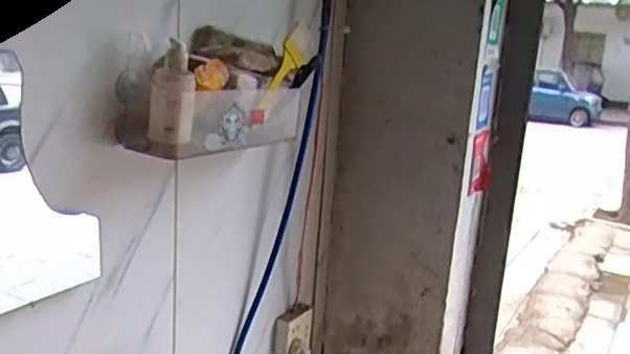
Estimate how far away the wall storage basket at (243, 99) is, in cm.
75.2
